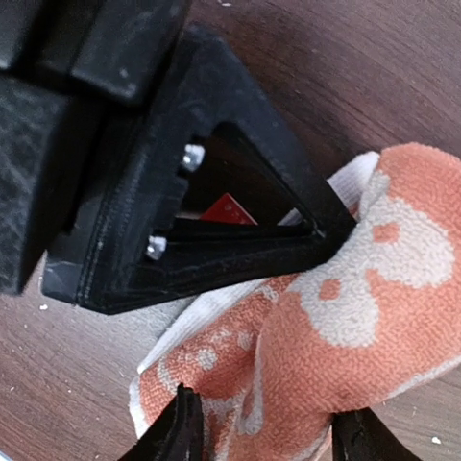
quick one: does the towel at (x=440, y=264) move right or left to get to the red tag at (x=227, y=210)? left
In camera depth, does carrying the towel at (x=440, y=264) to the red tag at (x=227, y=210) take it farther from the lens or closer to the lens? farther
